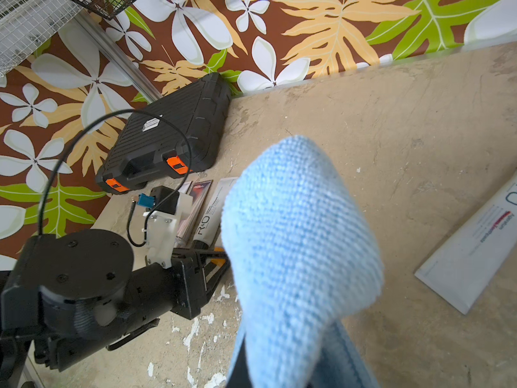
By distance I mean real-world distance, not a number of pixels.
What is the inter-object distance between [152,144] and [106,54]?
1.278 ft

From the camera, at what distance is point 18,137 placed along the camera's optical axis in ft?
1.830

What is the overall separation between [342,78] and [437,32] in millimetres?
168

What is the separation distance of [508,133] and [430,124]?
0.081 meters

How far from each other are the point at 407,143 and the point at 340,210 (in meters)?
0.331

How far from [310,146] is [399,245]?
25.1cm

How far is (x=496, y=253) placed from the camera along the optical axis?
0.202 metres

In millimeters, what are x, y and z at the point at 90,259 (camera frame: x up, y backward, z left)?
(-48, -173, 129)

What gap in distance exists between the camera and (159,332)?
363 mm

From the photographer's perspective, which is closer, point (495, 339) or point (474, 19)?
point (495, 339)

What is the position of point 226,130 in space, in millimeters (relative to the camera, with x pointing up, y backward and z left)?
(153, -562, 78)

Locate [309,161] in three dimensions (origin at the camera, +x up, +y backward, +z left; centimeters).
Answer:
(1.0, -7.0, -1.7)

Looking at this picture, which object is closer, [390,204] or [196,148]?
[390,204]

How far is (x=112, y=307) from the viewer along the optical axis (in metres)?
0.181

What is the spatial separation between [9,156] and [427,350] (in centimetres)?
86.8

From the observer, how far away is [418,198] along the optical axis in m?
0.271

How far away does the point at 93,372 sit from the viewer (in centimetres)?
38.9

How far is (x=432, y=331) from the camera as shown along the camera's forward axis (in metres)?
0.209

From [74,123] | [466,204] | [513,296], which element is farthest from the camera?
[74,123]

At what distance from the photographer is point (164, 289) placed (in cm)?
25.2

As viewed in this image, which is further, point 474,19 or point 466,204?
point 474,19

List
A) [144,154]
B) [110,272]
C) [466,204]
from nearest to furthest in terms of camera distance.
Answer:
1. [110,272]
2. [466,204]
3. [144,154]

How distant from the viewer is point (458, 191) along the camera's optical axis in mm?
255
